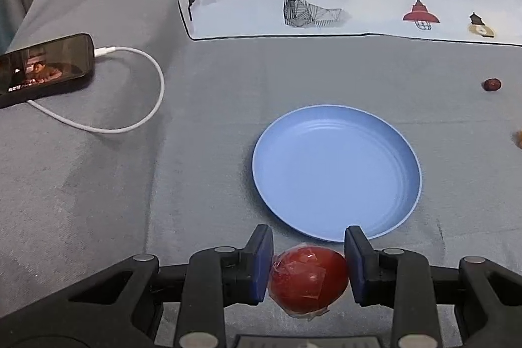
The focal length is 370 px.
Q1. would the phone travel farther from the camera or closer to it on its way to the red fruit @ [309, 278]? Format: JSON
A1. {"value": "closer"}

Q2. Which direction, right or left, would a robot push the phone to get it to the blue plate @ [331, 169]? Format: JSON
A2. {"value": "right"}

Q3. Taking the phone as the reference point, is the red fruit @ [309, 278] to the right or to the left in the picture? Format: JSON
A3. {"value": "right"}

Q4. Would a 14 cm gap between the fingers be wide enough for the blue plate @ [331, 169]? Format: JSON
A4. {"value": false}

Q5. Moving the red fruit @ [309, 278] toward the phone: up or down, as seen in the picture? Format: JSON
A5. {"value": "up"}

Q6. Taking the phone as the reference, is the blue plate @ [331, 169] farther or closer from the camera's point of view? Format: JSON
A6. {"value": "farther"}

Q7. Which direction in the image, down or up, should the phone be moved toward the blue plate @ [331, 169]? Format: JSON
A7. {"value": "down"}

